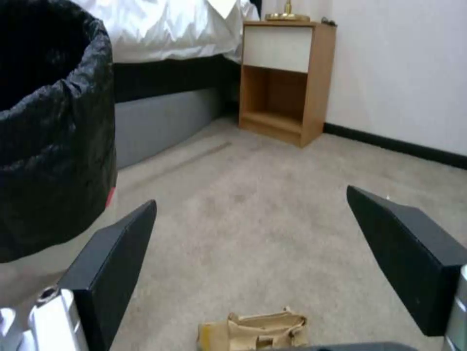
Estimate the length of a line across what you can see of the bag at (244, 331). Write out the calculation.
Real size ≈ 17.4 cm
Edge pixels: (198, 335), (305, 326)
Size in the image = √((305 − 198)² + (335 − 326)²) = 107 px
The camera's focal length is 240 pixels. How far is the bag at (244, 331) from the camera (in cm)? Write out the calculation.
Depth = focal length × real size / size in the image = 240 × 17.4 / 107 = 39.0 cm
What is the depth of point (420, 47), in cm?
108.8
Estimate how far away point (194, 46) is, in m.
1.033
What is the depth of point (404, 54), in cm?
112.7
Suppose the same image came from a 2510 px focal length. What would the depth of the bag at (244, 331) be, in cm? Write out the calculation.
Depth = focal length × real size / size in the image = 2510 × 17.4 / 107 = 408.2 cm
